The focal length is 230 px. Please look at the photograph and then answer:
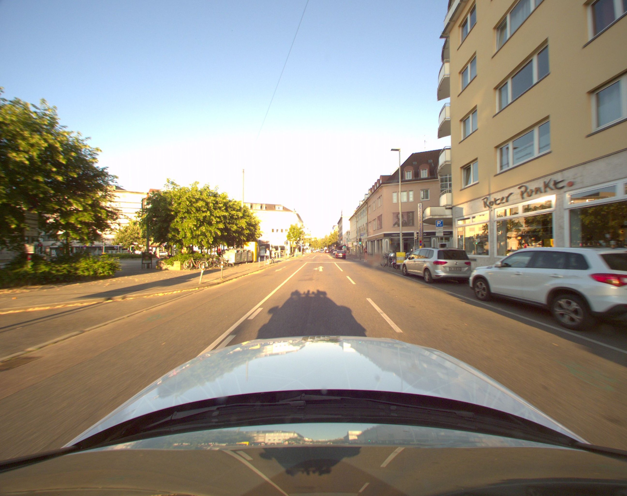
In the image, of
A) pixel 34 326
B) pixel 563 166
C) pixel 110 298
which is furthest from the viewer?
pixel 563 166

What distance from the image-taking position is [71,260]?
454 inches

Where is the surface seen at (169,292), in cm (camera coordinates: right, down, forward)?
(-565, 174, 897)

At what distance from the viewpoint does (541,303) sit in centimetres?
524

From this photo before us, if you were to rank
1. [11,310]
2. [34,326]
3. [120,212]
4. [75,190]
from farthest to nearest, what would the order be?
[120,212] → [75,190] → [11,310] → [34,326]

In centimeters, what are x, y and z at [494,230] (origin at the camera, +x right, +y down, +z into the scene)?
(952, -88, 1264)

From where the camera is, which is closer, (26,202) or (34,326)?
(34,326)

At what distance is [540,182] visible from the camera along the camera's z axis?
994 cm

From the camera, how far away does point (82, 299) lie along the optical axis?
24.0 feet

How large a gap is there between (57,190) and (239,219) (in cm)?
1468

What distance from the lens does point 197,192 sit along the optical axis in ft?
61.7

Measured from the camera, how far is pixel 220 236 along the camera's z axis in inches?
884

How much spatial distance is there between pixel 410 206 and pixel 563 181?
2488 centimetres

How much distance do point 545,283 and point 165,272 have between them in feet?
60.8

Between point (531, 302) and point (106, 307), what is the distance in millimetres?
11147

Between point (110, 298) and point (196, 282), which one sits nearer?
point (110, 298)

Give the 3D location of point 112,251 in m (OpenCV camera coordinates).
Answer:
(-63.34, 1.35, 72.17)

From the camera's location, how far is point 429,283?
33.5ft

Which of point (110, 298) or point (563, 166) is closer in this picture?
point (110, 298)

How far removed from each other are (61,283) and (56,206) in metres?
3.34

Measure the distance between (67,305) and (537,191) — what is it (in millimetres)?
17517

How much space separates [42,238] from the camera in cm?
1112

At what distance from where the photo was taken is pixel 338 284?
9922 mm
